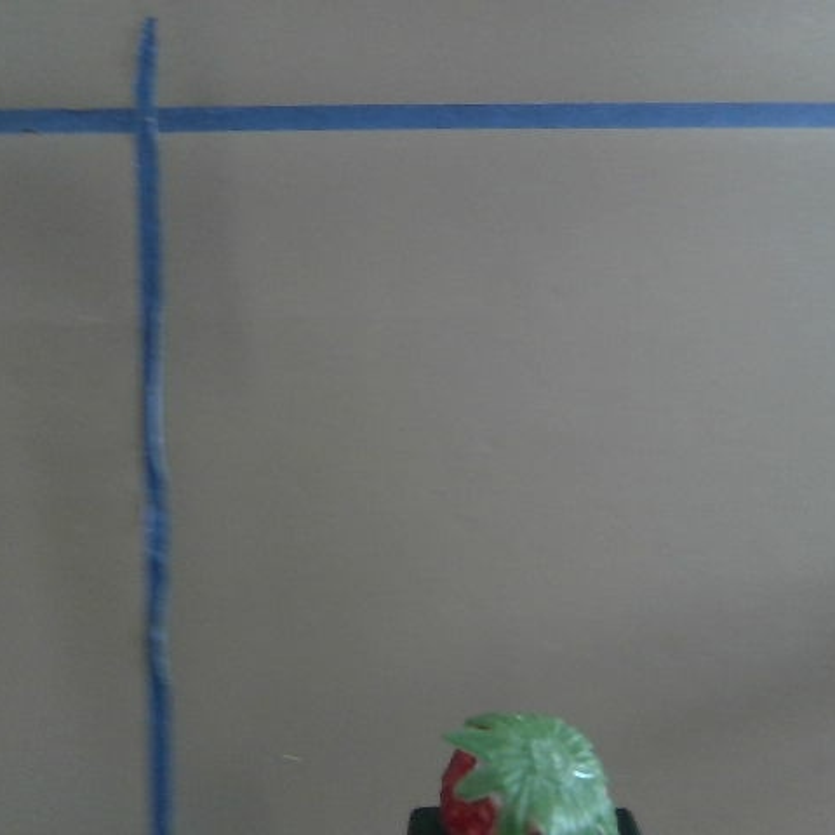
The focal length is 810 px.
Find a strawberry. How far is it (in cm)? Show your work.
Location: (529, 788)
Edge pixels: (444, 774), (604, 774)
Apparent span = 604 - 444 = 160 px
Physical span ≈ 3.2 cm
Distance from the camera = focal length × physical span / apparent span = 810 × 3.2 / 160 = 16.2 cm
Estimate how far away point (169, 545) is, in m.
0.34
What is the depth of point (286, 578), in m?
0.35
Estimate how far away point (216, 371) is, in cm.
33.7
